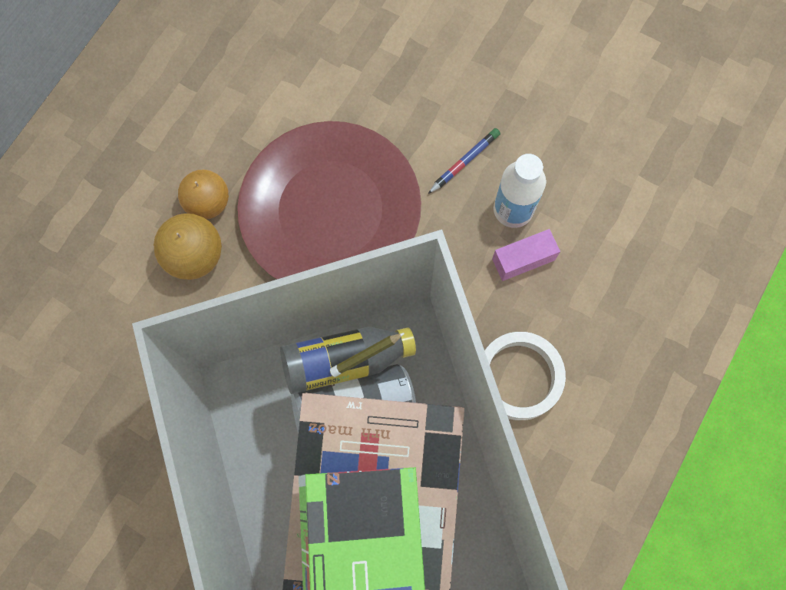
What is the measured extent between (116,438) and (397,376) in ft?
1.134

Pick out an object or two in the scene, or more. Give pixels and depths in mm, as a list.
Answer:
- block (526, 254): 951 mm

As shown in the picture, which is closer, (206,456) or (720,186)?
(206,456)

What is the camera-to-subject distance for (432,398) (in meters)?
0.940

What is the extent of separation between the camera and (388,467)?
0.779 metres

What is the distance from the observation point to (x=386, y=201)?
3.283 ft

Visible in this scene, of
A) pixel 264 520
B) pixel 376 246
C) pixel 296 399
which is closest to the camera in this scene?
pixel 296 399

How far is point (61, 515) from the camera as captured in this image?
3.001 feet

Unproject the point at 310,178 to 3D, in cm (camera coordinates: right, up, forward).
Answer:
(-10.3, 14.5, 101.2)

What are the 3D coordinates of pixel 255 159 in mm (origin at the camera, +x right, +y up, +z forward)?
(-171, 168, 1004)

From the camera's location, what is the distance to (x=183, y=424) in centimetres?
79.3

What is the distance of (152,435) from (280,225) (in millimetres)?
291

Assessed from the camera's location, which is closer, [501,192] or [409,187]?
[501,192]

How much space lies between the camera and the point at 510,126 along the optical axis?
1.031m

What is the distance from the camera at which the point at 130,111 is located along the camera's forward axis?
3.425 feet

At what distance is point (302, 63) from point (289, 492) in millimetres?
545

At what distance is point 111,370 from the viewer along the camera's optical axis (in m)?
0.957

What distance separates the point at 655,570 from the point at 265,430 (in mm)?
921
